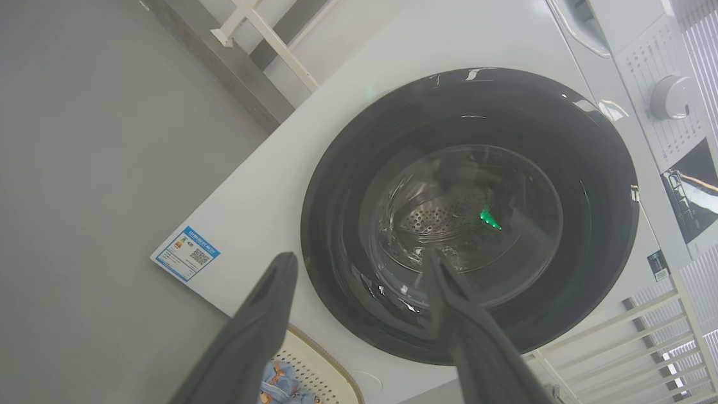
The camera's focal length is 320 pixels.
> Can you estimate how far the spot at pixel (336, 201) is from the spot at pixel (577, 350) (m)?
Roughly 1.674 metres
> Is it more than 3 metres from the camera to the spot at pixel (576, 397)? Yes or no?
No
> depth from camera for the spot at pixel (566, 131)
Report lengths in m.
Roughly 0.360 metres
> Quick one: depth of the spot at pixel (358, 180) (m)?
Roughly 0.420 metres
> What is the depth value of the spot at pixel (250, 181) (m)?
Roughly 0.452 metres
